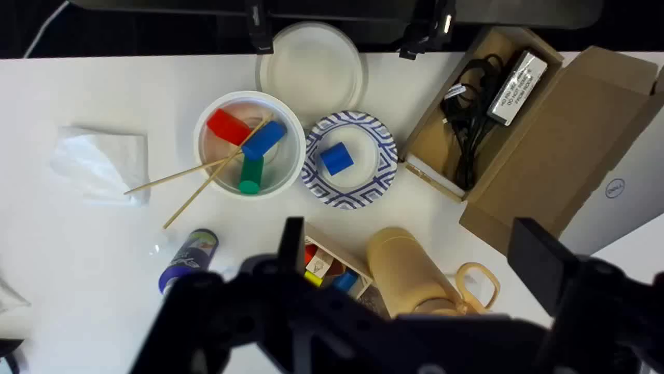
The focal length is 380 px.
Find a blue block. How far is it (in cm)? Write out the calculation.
Position in the image: (335, 156)
Edges: (324, 165), (347, 152)
Apparent size = sqrt((347 - 324)**2 + (165 - 152)**2) = 26 px
Actual size ~ 4.1 cm
Distance from the camera = focal length * actual size / apparent size = 380 * 4.1 / 26 = 59.9 cm
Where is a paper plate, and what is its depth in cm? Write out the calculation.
Position in the image: (351, 188)
Edges: (343, 208), (357, 111)
Apparent size = sqrt((357 - 343)**2 + (208 - 111)**2) = 98 px
Actual size ~ 15.0 cm
Distance from the camera = focal length * actual size / apparent size = 380 * 15.0 / 98 = 58.2 cm
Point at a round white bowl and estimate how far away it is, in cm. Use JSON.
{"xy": [250, 105], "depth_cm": 54.9}
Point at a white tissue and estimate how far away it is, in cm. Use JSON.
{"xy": [97, 160], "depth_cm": 54.7}
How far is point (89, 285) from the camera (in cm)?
61.7
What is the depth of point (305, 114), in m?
0.583
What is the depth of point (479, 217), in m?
0.594
